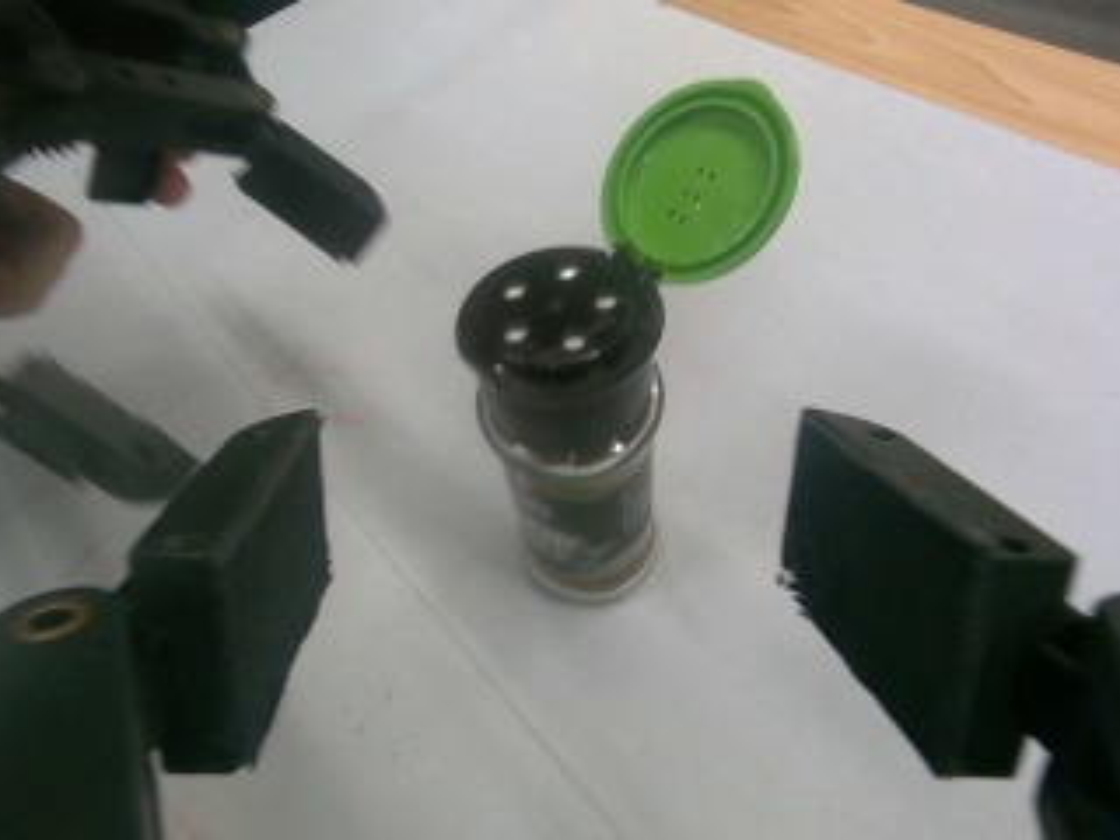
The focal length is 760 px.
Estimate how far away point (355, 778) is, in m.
0.21
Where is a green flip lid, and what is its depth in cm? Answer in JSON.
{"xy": [705, 166], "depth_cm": 15.2}
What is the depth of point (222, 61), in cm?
20.1
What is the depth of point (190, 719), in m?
0.07
